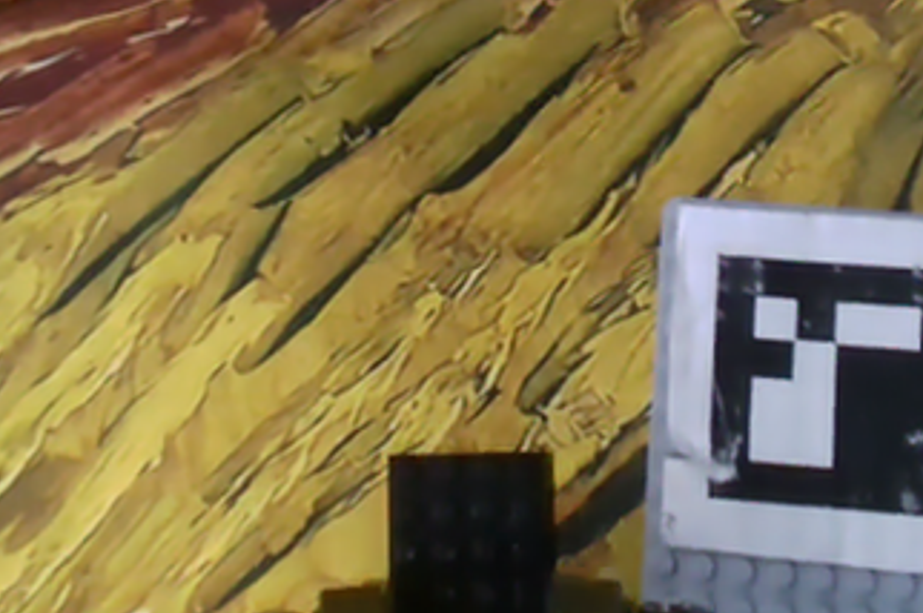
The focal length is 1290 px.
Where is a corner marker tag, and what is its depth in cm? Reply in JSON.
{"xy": [824, 325], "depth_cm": 26.6}
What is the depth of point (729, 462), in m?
0.263
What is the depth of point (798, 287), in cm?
26.7
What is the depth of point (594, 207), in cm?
27.3
